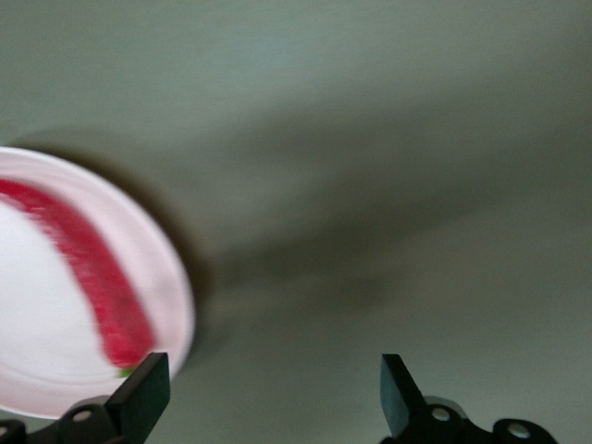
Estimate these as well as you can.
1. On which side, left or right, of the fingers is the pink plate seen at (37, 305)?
left
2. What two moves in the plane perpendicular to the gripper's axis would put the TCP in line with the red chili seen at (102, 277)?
0.114 m left; 0.024 m up
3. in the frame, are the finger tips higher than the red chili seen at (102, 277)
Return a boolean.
false
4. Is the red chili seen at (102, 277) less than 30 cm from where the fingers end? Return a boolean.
true
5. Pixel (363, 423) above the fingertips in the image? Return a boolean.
false
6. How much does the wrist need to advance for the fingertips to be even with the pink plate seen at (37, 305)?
0.088 m
